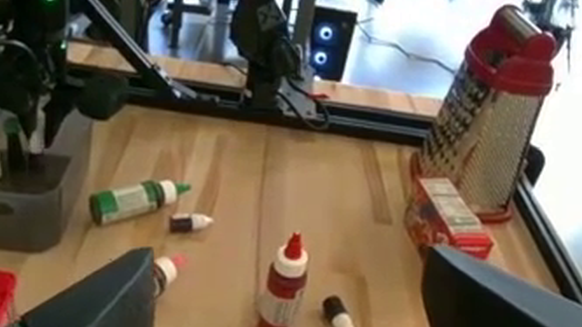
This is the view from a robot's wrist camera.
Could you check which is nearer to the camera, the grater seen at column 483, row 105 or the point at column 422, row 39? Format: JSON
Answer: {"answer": "grater seen at column 483, row 105"}
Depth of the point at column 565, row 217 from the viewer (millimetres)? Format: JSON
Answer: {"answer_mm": 2320}
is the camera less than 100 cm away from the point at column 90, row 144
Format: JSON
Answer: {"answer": true}
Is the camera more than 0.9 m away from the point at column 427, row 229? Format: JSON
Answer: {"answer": false}
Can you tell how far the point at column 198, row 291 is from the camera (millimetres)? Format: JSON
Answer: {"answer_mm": 565}
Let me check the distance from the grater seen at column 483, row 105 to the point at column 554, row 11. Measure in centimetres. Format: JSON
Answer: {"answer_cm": 349.5}
